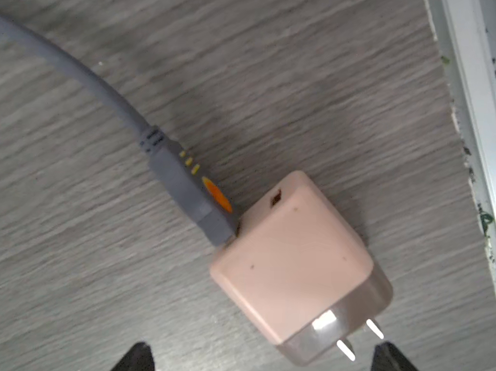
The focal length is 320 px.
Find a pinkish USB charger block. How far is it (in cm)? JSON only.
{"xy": [296, 270], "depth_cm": 9.8}
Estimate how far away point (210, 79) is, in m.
0.107
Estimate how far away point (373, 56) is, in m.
0.106
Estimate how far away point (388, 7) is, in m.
0.102
